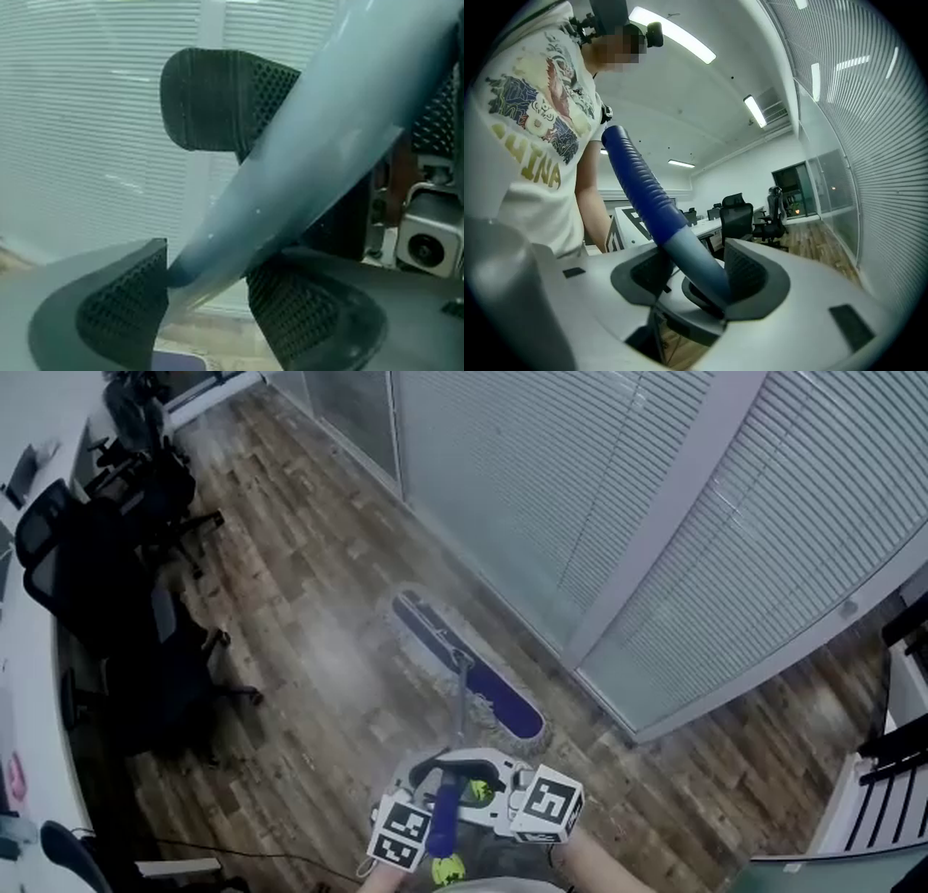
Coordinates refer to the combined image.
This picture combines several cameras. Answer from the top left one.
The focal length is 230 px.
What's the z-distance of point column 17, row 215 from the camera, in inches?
About 40.3 inches.
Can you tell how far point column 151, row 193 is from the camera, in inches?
About 36.1 inches.
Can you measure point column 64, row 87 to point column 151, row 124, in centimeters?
About 42.5 centimeters.
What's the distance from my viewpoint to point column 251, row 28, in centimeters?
About 67.4 centimeters.
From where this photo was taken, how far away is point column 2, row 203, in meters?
About 1.002 meters.
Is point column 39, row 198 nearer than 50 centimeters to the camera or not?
No.
